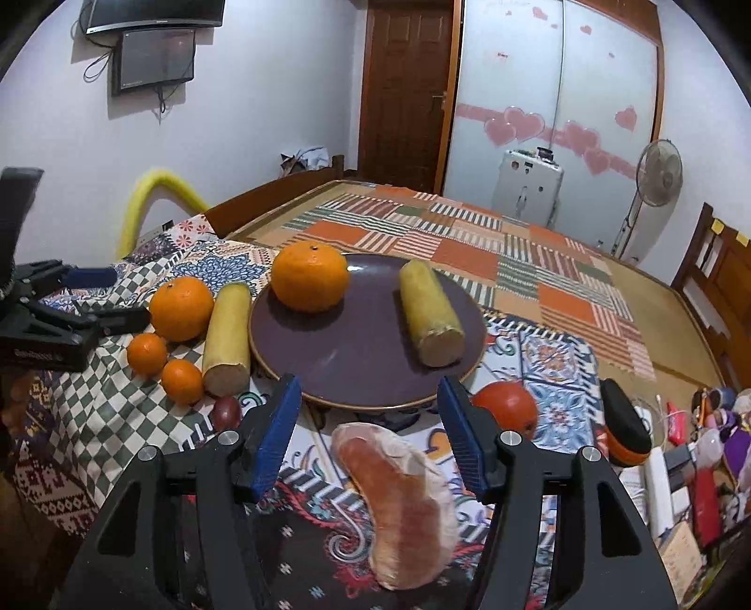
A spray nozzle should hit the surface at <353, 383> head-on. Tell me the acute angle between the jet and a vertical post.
Around 20°.
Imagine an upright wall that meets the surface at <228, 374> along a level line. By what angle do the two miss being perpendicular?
Around 87°.
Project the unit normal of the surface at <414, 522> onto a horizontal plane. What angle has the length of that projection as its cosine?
Around 65°.
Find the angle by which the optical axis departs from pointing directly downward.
Around 54°.
